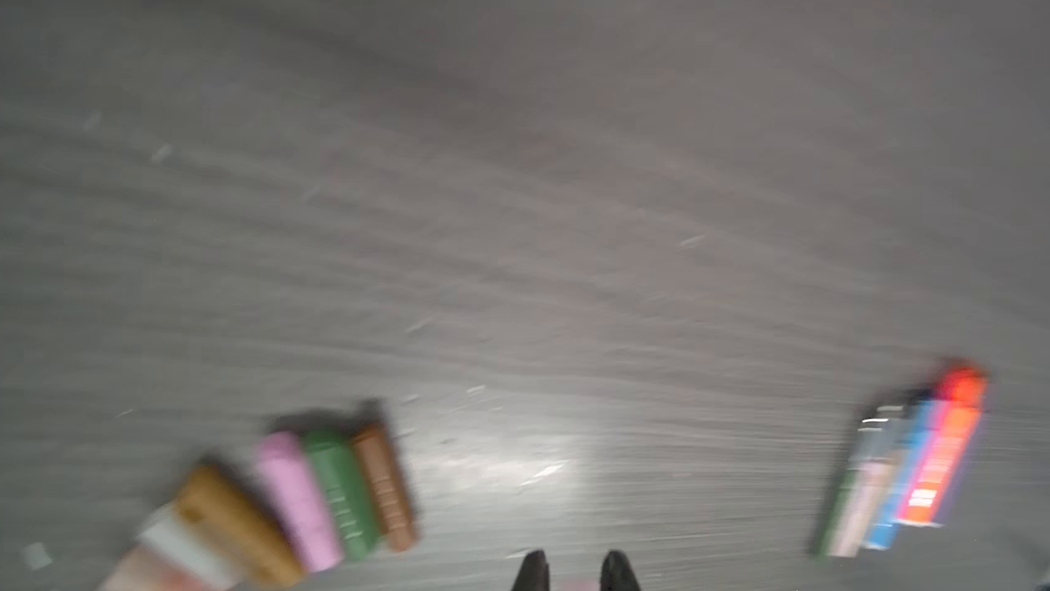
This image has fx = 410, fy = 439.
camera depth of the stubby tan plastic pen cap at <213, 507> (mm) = 151
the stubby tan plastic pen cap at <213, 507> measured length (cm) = 5.7
